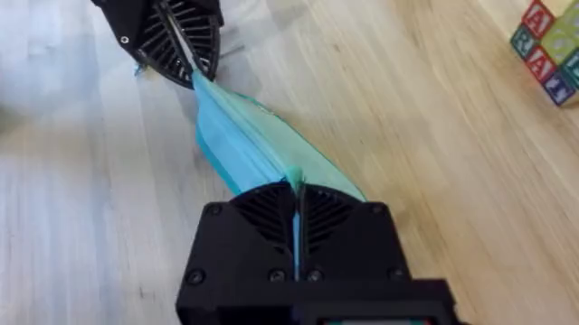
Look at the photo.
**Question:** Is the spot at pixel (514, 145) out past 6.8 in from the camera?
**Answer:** yes

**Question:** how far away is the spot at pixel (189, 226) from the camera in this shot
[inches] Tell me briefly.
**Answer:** The depth of the spot at pixel (189, 226) is 12.7 in.

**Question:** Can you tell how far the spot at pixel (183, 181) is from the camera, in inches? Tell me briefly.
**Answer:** The distance between the lens and the spot at pixel (183, 181) is 13.4 in.

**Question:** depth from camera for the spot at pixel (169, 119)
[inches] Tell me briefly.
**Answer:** The spot at pixel (169, 119) lies at roughly 14.7 in from the camera.

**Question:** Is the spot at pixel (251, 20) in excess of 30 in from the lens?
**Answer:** no

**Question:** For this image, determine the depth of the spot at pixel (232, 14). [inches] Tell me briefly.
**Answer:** The depth of the spot at pixel (232, 14) is 16.6 in.

